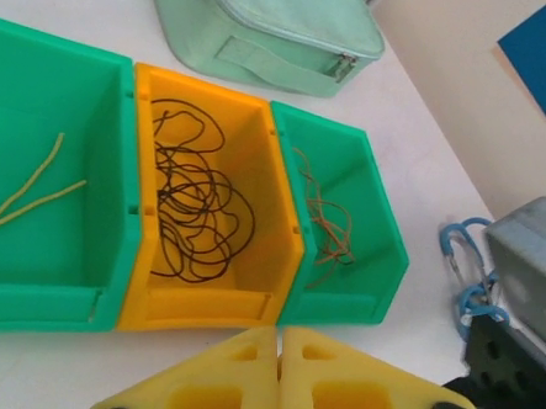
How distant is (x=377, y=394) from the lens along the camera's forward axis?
71 millimetres

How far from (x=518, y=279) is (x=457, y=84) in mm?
745

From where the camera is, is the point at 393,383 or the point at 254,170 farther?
the point at 254,170

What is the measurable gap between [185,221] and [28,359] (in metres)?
0.150

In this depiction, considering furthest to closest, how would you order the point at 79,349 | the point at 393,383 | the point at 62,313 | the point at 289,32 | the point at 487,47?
the point at 487,47 → the point at 289,32 → the point at 79,349 → the point at 62,313 → the point at 393,383

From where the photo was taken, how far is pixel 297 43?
0.487 meters

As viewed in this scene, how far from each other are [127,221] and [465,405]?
0.786 ft

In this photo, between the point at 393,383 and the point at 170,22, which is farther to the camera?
the point at 170,22

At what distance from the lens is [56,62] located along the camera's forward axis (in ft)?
1.033

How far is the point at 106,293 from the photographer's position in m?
0.283

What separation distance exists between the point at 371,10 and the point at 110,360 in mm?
824

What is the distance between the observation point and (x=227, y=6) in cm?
43.1

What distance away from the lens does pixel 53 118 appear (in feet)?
1.167

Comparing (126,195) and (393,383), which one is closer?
(393,383)

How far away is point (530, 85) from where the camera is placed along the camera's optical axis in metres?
0.740

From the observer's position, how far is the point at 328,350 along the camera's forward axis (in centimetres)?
8.2

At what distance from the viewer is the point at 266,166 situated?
386 millimetres

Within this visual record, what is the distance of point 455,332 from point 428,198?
0.598ft

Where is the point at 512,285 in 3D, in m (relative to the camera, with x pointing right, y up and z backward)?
(0.079, -0.027, -0.162)

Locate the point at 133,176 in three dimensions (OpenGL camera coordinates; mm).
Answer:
(-85, 17, -296)

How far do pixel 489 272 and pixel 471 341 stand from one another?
493mm

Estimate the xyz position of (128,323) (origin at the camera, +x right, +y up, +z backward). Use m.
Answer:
(-0.088, -0.072, -0.300)

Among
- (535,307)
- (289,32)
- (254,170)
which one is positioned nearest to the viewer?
(535,307)
